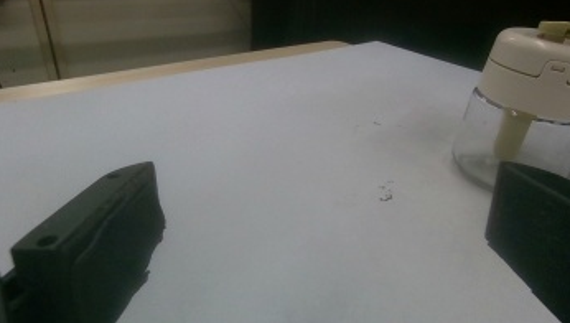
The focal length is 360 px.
Pick the nearer of the spot at (526, 233) and the spot at (94, 15). Answer: the spot at (526, 233)
Pick the nearer of the spot at (233, 203) and the spot at (9, 117). Answer: the spot at (233, 203)
Pick the nearer of the spot at (399, 66) and the spot at (450, 185). Answer: the spot at (450, 185)
What distance is the spot at (178, 144) from the camera at? No need to be exact. Write numbers in words. Answer: thirty centimetres
Calculate the distance from the spot at (399, 66) to the spot at (450, 185). No need to be exact. Write numbers in words. Answer: thirty-three centimetres
